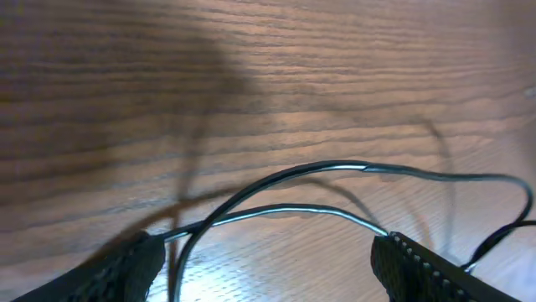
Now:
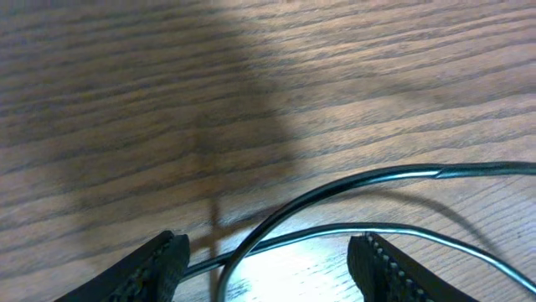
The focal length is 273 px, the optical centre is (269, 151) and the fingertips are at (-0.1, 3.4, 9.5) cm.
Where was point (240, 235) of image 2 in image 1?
[201, 210]
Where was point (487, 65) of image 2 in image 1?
[386, 101]
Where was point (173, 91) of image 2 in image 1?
[157, 78]
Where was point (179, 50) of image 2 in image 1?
[167, 45]
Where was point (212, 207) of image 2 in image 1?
[179, 185]
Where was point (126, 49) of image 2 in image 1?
[118, 33]
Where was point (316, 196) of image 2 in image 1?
[276, 179]
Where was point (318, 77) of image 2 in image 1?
[274, 88]
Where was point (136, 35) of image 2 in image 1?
[130, 24]
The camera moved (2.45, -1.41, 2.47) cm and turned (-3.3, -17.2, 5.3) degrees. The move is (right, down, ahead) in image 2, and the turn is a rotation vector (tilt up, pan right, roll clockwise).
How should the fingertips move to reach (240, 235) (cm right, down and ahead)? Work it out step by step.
In image 1: (201, 210)
Lens distortion: small
Without the rotation = (201, 210) rotated by (3.3, 17.2, -5.3) degrees = (289, 194)
Parallax in x = 289 − 240 = 49 px
Pixels from centre = 289 − 269 = 20 px
Depth = (focal length × move right − pixels from centre × move ahead) / parallax = (273 × 2.45 − 20 × 2.47) / 49 = (668.85 − 49.4) / 49 = 619.45 / 49 = 12.6 cm
Right of the camera = (x − centre x) × depth / focal length = (240 − 269) × 12.6 / 273 = -1.3 cm
Down from the camera = (y − centre y) × depth / focal length = (235 − 151) × 12.6 / 273 = 3.9 cm
Offset = (right, down, depth) − fingertips = (-1.3, 3.9, 12.6) − (-0.1, 3.4, 9.5) = (-1.2, 0.5, 3.1) cm
Would the fingertips close on that exact spot? no
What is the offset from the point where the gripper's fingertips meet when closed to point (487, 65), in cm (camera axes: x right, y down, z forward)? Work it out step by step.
In image 1: (386, 101)
Lens distortion: small, but the shift is too small to rely on once the turn is undone
Depth ≈ 15.4 cm
Right of the camera ≈ 12.5 cm
Down from the camera ≈ -4.9 cm
Offset = (right, down, depth) − fingertips = (12.5, -4.9, 15.4) − (-0.1, 3.4, 9.5) = (12.6, -8.3, 5.9) cm
Would the fingertips close on that exact spot? no
